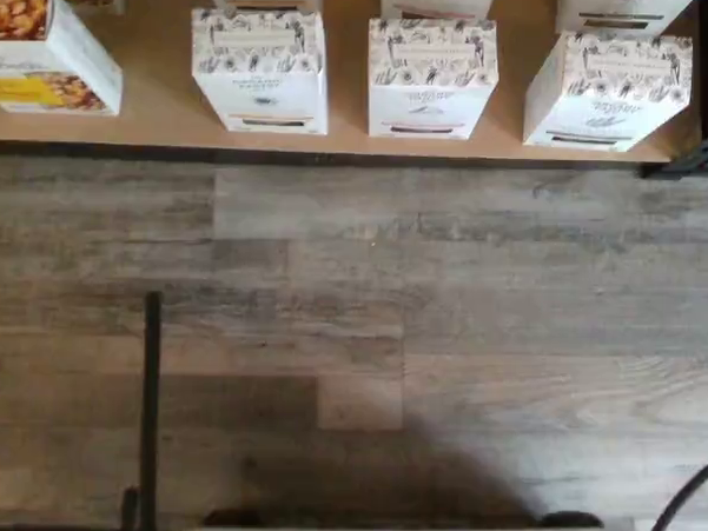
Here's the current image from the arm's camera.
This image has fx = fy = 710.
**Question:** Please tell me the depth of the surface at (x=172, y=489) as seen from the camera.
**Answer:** Roughly 34.5 in from the viewpoint.

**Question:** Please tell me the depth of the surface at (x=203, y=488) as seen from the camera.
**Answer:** Roughly 34.5 in from the viewpoint.

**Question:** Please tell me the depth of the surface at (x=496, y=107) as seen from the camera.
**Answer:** Roughly 33.6 in from the viewpoint.

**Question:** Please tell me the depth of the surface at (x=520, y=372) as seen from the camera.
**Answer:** Roughly 34.8 in from the viewpoint.

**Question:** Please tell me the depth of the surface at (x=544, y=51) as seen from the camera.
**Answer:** Roughly 33.8 in from the viewpoint.

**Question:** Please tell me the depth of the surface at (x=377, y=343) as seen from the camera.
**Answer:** Roughly 35.1 in from the viewpoint.

